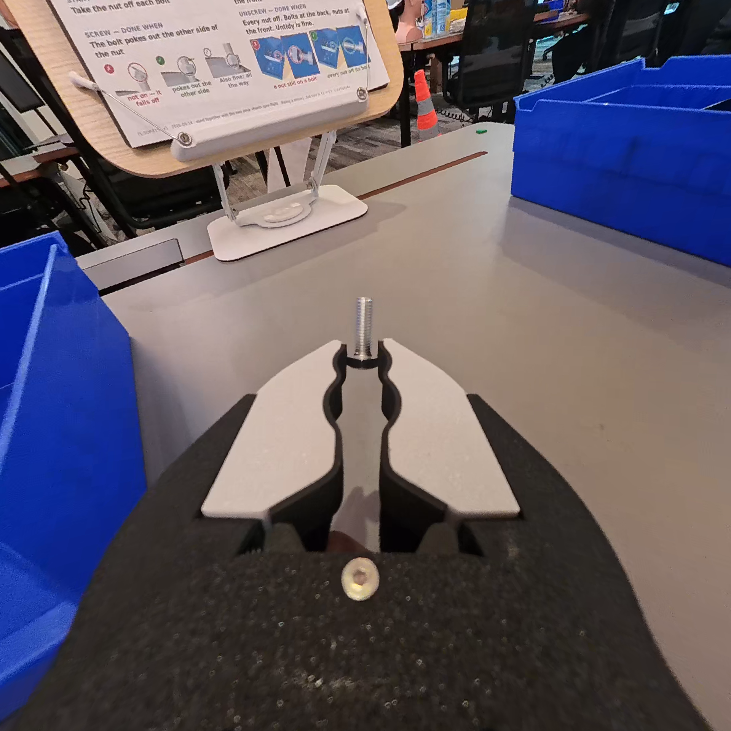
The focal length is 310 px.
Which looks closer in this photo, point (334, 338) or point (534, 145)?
point (334, 338)

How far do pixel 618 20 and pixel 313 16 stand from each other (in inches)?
138.53

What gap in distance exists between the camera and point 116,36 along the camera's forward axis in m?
0.262

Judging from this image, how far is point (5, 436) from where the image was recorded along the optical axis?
106 millimetres

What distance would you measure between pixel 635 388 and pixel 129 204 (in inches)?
76.71

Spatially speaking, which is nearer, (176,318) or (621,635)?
(621,635)

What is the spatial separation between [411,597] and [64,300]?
26.9cm

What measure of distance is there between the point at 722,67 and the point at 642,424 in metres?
0.451

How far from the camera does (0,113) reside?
3412 millimetres

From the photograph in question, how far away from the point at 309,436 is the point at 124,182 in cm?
188.1

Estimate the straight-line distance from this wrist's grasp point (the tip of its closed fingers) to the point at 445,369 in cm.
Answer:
10.7

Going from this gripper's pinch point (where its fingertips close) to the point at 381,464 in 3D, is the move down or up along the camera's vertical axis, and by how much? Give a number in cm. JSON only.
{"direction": "down", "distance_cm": 3.3}

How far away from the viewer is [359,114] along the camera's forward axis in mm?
351

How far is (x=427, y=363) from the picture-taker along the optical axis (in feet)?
0.359

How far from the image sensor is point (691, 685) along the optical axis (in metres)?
0.113

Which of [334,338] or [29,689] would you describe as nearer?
[29,689]

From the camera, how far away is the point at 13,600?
164 mm

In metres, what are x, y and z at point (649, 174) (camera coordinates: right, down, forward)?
(0.251, -0.169, 0.271)

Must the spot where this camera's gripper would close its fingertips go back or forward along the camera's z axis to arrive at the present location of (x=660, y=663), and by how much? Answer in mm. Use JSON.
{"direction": "back", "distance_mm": 100}

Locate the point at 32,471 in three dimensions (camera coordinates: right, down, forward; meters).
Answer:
(-0.120, 0.038, 0.110)

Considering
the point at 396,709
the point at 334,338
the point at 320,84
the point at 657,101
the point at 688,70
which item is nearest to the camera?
the point at 396,709

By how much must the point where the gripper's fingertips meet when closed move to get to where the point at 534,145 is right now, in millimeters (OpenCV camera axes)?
(193, -240, 204)

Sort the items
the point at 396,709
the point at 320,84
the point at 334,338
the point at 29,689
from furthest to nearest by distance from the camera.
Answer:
the point at 320,84
the point at 334,338
the point at 29,689
the point at 396,709

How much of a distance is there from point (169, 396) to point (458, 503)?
0.260 metres

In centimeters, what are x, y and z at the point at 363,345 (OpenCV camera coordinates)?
(-0.1, -0.9, 13.1)

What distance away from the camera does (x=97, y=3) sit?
0.833 feet

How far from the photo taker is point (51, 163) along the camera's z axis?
64.30 inches
